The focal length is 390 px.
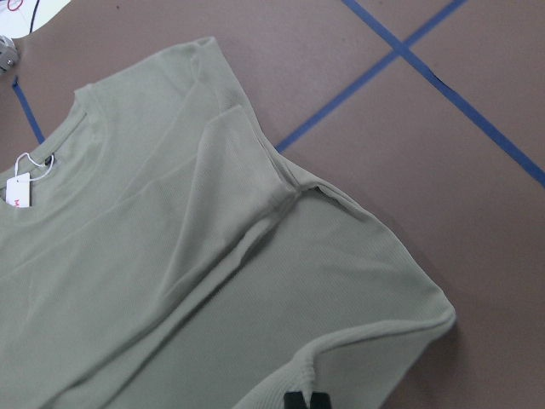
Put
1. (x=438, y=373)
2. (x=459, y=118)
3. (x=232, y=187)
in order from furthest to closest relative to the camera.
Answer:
1. (x=232, y=187)
2. (x=459, y=118)
3. (x=438, y=373)

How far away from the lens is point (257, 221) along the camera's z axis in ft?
1.308

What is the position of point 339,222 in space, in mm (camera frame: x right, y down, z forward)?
(62, 19, 373)

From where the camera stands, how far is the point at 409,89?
387 mm

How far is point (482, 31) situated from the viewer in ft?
1.248

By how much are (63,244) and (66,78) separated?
0.760 feet

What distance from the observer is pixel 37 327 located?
444 mm

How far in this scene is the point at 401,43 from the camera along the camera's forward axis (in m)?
0.402

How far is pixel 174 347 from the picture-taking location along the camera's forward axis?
1.279 ft

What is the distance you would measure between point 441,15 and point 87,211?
444 millimetres

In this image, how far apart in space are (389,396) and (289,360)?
0.089m

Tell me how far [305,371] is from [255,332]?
0.191m

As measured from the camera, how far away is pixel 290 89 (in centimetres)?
42.8

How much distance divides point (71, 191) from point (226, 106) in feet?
0.720

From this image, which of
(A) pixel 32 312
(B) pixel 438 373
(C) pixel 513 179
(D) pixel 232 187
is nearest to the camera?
(B) pixel 438 373

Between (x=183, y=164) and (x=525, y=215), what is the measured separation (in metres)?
0.337

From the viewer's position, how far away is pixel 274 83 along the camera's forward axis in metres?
0.435

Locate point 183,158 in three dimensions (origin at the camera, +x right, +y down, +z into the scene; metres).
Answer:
(-0.102, -0.051, 0.444)

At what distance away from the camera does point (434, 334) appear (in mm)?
323

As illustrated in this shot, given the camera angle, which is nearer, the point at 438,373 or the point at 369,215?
the point at 438,373

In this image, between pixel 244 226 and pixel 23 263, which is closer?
pixel 244 226

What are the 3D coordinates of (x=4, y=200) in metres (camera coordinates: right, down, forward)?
(-0.350, -0.003, 0.511)

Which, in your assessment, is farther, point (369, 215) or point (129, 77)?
point (129, 77)
